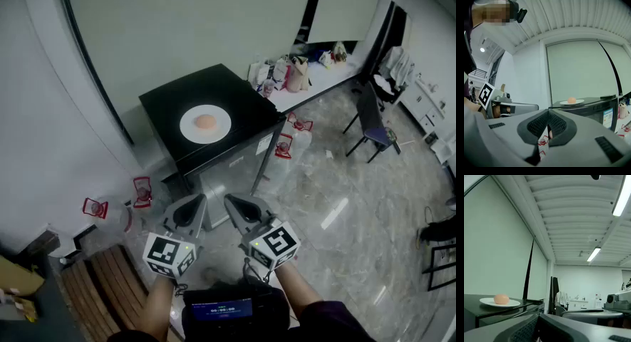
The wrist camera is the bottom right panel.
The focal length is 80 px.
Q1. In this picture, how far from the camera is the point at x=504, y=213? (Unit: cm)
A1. 111.0 centimeters

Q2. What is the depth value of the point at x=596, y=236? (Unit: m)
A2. 2.503 meters

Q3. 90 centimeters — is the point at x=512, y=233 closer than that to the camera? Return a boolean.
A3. false

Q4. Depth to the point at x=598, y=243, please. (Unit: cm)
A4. 281.7 centimeters

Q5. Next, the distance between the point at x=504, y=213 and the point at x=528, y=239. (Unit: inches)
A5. 36.3 inches

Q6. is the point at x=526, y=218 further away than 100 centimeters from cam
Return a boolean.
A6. true

